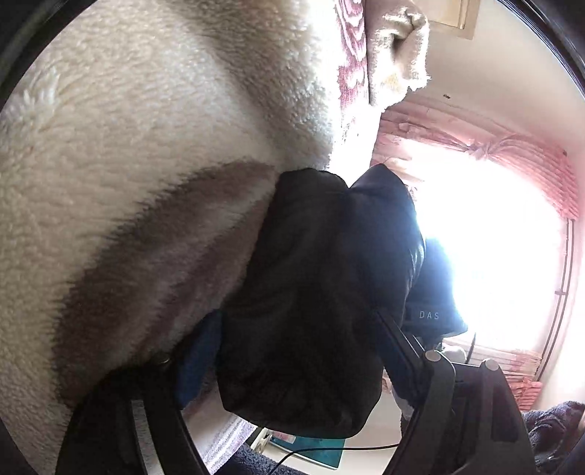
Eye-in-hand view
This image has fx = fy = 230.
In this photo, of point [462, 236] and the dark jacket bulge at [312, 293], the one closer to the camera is the dark jacket bulge at [312, 293].
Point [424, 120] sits 132 centimeters from the camera.
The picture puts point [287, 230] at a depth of 15 centimeters.
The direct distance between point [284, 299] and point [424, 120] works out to 179 centimeters.
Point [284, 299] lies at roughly 13 centimeters from the camera.
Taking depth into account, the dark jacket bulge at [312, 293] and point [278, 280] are 2 centimeters apart.
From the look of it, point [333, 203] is 15 centimeters from the camera.
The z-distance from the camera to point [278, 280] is 14 centimeters.
